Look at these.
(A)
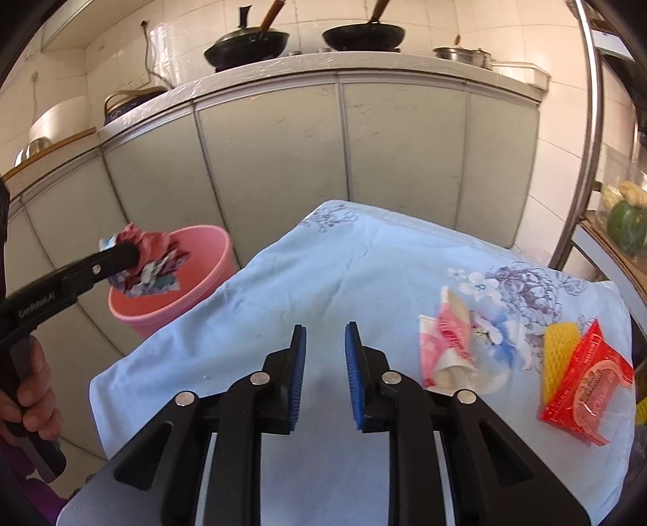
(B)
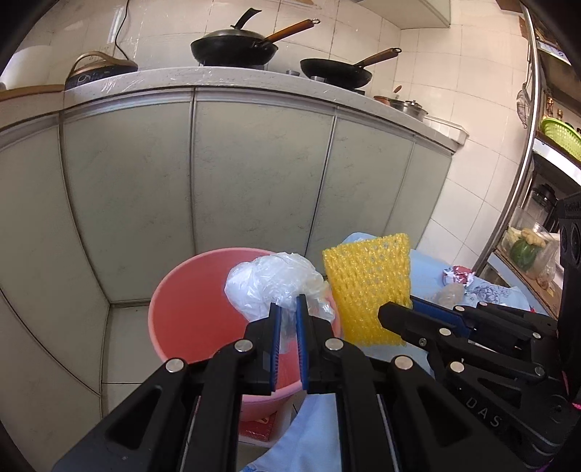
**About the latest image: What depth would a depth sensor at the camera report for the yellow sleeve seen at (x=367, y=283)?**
139 millimeters

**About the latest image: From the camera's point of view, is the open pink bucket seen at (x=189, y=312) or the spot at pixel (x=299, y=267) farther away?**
The open pink bucket seen at (x=189, y=312)

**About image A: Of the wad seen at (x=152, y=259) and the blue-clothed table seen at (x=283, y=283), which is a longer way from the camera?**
The blue-clothed table

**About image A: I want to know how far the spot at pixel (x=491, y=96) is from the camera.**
521 millimeters

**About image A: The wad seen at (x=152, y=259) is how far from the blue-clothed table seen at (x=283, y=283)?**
155 millimeters

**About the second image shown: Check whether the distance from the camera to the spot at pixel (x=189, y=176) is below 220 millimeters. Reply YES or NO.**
NO

